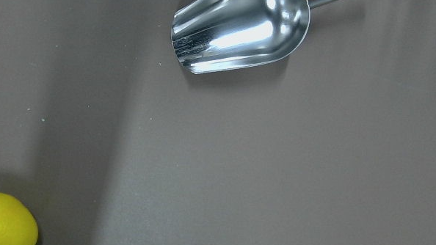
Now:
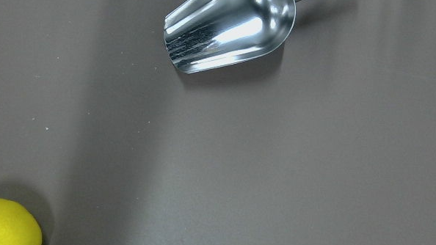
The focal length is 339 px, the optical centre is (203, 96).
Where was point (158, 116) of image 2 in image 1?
[160, 113]
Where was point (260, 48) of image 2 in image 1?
[269, 53]
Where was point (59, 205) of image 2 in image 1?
[54, 198]
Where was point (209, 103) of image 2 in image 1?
[212, 103]
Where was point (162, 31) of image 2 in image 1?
[169, 27]
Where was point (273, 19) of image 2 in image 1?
[284, 25]
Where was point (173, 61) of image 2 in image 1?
[179, 58]
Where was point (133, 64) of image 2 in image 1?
[136, 59]
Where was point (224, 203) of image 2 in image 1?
[221, 202]
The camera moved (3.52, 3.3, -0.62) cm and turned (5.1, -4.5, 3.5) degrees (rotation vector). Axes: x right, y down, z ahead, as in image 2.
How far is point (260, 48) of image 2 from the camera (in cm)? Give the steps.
In image 1: (269, 53)
Lens distortion: small
Without the rotation = (269, 53) rotated by (-5.1, 4.5, -3.5) degrees = (295, 78)
Disparity in x = 295 - 260 = 35 px
Pixels from centre = 295 - 203 = 92 px
Depth = (focal length · move right - pixels from centre · move ahead) / disparity = (339 · 3.52 - 92 · (-0.62)) / 35 = (1193.28 - (-57.04)) / 35 = 1250.32 / 35 = 35.7 cm
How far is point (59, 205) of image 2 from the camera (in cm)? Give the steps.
In image 1: (54, 198)
Lens distortion: small
Without the rotation = (54, 198) rotated by (-5.1, 4.5, -3.5) degrees = (88, 236)
Disparity in y = 236 - 205 = 31 px
Pixels from centre = 236 - 96 = 140 px
Depth = (focal length · move down - pixels from centre · move ahead) / disparity = (339 · 3.3 - 140 · (-0.62)) / 31 = (1118.7 - (-86.8)) / 31 = 1205.5 / 31 = 38.9 cm
